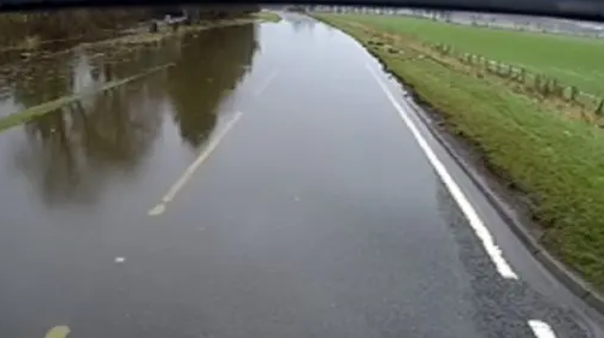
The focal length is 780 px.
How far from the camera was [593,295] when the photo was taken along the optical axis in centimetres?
758

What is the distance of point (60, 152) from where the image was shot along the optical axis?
1369 centimetres

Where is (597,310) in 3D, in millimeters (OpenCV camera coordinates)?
(2764, 1329, 7333)

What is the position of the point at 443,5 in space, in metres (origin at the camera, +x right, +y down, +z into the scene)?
(0.56, -0.65, 3.09)

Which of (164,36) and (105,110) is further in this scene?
(164,36)

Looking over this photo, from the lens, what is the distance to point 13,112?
1782cm

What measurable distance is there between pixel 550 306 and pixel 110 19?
41.5 metres

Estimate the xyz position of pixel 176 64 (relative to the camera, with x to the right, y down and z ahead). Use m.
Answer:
(-4.82, -4.01, 29.65)

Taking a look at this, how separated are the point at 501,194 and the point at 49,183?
666 centimetres

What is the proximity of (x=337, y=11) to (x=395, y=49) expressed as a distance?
36834 millimetres

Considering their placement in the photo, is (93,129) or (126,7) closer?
(126,7)

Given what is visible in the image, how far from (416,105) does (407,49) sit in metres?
19.5

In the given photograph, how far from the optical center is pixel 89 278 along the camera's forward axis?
25.1 ft

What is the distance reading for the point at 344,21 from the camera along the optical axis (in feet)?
244

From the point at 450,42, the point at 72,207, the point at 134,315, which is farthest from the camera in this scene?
the point at 450,42

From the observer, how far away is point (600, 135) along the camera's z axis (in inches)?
657

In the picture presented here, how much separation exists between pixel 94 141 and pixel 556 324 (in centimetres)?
1017

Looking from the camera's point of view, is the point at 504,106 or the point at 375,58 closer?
the point at 504,106

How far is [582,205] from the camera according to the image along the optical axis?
397 inches

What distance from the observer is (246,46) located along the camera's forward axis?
40346 mm

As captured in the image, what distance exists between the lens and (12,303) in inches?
276

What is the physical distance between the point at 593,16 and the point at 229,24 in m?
55.7

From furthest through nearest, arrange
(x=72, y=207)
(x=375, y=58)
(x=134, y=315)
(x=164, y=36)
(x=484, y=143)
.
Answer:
(x=164, y=36) → (x=375, y=58) → (x=484, y=143) → (x=72, y=207) → (x=134, y=315)
